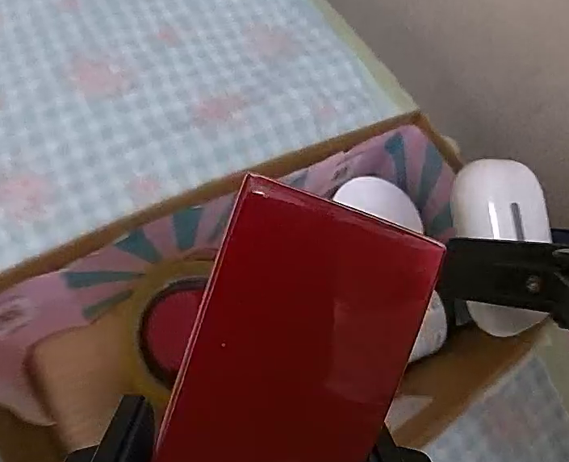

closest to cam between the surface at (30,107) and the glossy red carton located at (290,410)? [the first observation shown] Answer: Depth-wise, of the surface at (30,107) and the glossy red carton located at (290,410), the nearer is the glossy red carton located at (290,410).
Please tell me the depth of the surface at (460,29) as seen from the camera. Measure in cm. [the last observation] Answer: The scene depth at the surface at (460,29) is 53.7 cm.
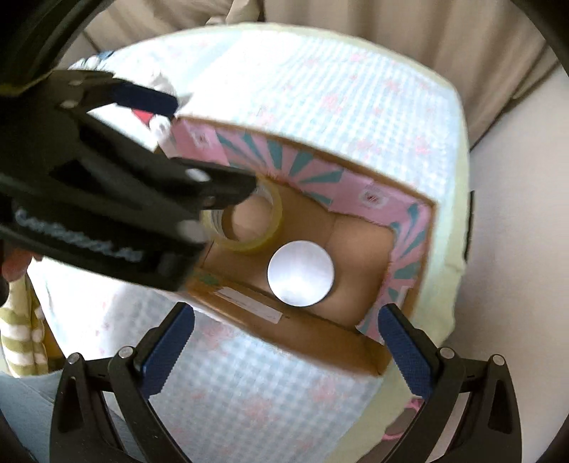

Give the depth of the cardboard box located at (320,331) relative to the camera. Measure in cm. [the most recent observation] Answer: The scene depth at the cardboard box located at (320,331) is 18.6 cm.
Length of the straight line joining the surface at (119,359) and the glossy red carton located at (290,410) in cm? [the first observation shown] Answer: The direct distance between the surface at (119,359) and the glossy red carton located at (290,410) works out to 20.7 cm.
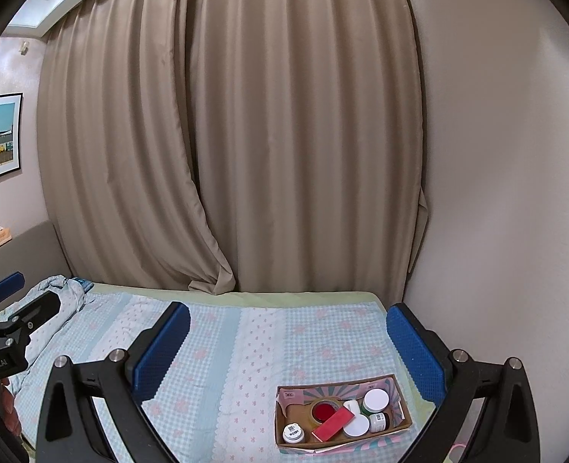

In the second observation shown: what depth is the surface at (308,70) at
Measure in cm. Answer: The z-distance from the camera to the surface at (308,70) is 31.4 cm.
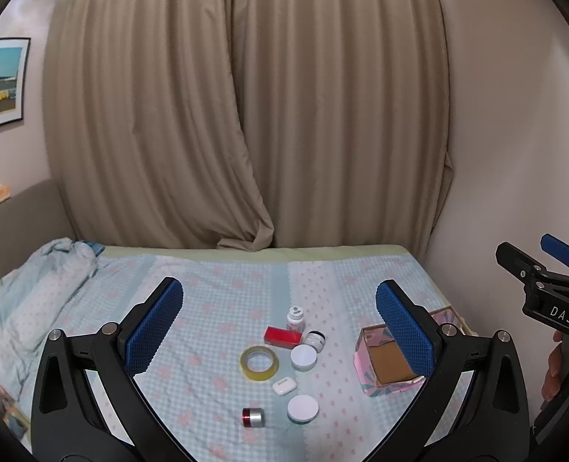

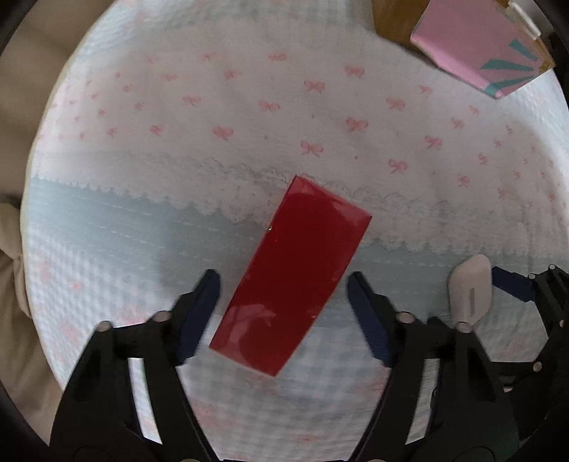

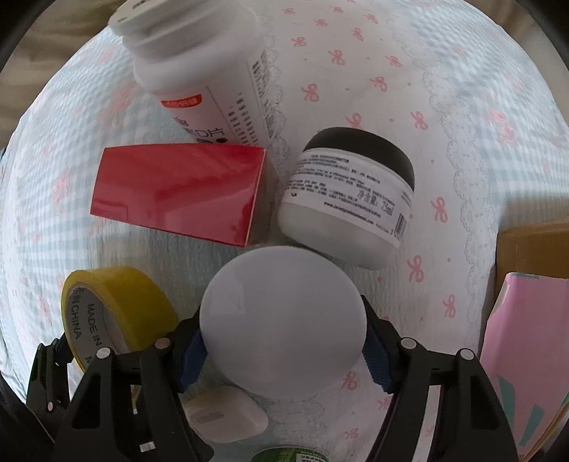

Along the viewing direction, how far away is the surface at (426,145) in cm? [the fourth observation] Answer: Measured from the camera, the surface at (426,145) is 77.8 cm away.
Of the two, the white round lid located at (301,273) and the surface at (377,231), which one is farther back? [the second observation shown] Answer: Of the white round lid located at (301,273) and the surface at (377,231), the one sitting further away is the surface at (377,231).
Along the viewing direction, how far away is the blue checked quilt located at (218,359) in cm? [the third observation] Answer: The camera sees the blue checked quilt located at (218,359) at a depth of 62.8 cm.
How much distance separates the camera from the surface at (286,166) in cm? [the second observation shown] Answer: The camera is separated from the surface at (286,166) by 22.0 cm.
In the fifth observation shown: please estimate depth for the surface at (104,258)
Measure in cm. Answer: The surface at (104,258) sits 12.9 cm from the camera.
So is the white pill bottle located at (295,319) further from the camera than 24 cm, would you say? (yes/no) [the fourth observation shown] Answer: Yes
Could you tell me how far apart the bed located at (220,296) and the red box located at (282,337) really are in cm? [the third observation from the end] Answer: From the bed located at (220,296) to the red box located at (282,337) it is 30.7 cm.
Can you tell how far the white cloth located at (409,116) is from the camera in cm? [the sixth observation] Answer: The depth of the white cloth located at (409,116) is 11.4 cm.
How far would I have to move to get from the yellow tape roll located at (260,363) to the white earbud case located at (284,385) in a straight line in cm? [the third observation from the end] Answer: The estimated distance from the white earbud case located at (284,385) to the yellow tape roll located at (260,363) is 10.0 cm.
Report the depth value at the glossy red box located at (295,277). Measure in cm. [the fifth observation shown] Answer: Relative to the camera, the glossy red box located at (295,277) sits at a depth of 10.3 cm.
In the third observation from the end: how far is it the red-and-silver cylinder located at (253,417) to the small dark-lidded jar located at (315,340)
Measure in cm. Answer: The segment joining the red-and-silver cylinder located at (253,417) and the small dark-lidded jar located at (315,340) has a length of 27.4 cm.
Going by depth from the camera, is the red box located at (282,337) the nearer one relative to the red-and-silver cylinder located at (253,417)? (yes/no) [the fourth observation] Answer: No
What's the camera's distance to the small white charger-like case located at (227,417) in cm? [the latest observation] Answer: The z-distance from the camera to the small white charger-like case located at (227,417) is 9.0 cm.
